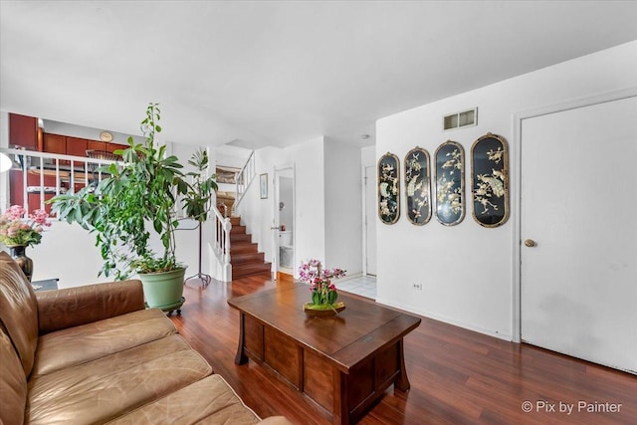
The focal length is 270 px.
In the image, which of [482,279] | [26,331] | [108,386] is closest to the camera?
[108,386]

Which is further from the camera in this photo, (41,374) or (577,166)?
(577,166)

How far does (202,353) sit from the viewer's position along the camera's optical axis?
7.54ft

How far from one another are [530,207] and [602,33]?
1307mm

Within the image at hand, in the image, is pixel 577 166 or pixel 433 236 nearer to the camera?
pixel 577 166

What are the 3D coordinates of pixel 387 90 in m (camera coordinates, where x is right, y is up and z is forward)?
(0.69, 1.22, 2.71)

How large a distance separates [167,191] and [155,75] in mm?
1221

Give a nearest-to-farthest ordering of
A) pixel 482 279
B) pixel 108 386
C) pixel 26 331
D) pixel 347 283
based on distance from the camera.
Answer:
pixel 108 386
pixel 26 331
pixel 482 279
pixel 347 283

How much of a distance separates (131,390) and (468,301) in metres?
2.80

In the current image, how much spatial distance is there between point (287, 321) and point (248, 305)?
451mm

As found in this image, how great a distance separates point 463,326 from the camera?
2756mm

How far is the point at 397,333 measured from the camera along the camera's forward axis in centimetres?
158

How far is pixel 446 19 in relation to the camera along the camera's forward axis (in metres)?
1.75

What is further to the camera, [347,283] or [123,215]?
[347,283]

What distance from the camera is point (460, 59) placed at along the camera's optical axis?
2182 millimetres

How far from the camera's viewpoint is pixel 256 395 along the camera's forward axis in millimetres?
1763

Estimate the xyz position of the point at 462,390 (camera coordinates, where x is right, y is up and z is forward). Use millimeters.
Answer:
(959, -1188, 1808)

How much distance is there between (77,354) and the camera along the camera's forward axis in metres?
1.42

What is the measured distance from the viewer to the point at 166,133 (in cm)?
424

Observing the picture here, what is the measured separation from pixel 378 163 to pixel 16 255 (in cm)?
364

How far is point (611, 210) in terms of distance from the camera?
204 cm

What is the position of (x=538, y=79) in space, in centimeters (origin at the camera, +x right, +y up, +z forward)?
(190, 115, 233)

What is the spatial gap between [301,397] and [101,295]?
5.16 feet
